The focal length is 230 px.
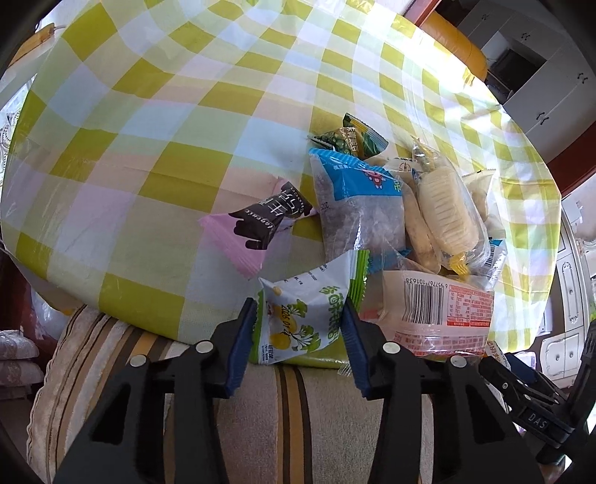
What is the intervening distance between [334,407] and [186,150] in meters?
0.202

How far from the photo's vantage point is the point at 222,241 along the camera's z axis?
10.9 cm

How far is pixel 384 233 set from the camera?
140 millimetres

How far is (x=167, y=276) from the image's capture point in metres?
0.119

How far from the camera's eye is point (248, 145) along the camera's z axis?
0.571 feet

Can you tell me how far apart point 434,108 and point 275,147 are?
1.368ft

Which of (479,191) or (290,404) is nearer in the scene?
(290,404)

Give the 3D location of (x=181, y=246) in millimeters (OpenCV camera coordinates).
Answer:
(-72, -1, 128)

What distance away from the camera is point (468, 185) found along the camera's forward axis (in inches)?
8.05

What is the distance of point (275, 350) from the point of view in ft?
0.365

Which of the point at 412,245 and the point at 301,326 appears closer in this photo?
the point at 301,326

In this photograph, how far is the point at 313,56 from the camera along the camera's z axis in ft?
0.947

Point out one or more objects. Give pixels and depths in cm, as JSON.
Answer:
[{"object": "striped cushion", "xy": [298, 417], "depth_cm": 9.0}, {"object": "green-edged packet", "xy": [309, 316], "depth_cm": 10.2}, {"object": "checked tablecloth", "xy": [157, 156], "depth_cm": 14.3}, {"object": "red-print packet", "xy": [443, 316], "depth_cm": 10.9}]

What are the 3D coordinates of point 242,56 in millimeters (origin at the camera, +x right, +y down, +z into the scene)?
(-79, -268, 232)

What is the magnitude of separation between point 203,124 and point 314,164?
0.110 meters

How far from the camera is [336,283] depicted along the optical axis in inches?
4.32

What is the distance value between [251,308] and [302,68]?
1.101ft
